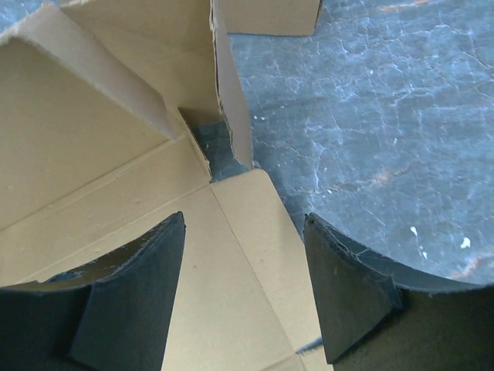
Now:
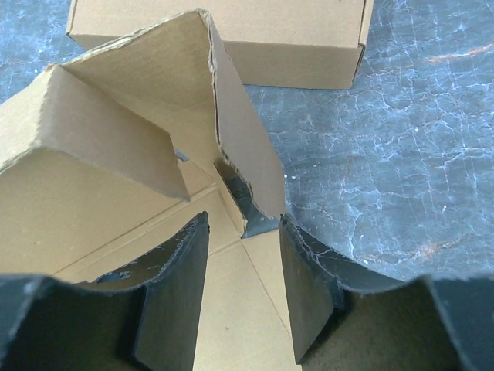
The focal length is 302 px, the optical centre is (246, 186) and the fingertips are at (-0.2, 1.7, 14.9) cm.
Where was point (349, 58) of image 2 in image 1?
[311, 3]
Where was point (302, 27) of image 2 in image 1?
out of view
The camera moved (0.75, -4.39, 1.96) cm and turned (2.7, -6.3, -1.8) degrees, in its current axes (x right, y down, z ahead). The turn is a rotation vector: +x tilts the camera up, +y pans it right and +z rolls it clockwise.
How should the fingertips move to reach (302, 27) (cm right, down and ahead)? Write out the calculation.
In image 1: out of view, so can't triangulate
Estimated depth ≈ 22.7 cm
Right of the camera = (x − centre x) × depth ÷ focal length = (302 − 246) × 22.7 ÷ 302 = 4.2 cm
Down from the camera = (y − centre y) × depth ÷ focal length = (27 − 186) × 22.7 ÷ 302 = -12.0 cm
Offset = (right, down, depth) − fingertips = (4.2, -12.0, 22.7) − (-0.2, 1.7, 14.9) = (4.4, -13.7, 7.8) cm
If I closed now, would that point be between the fingertips? no
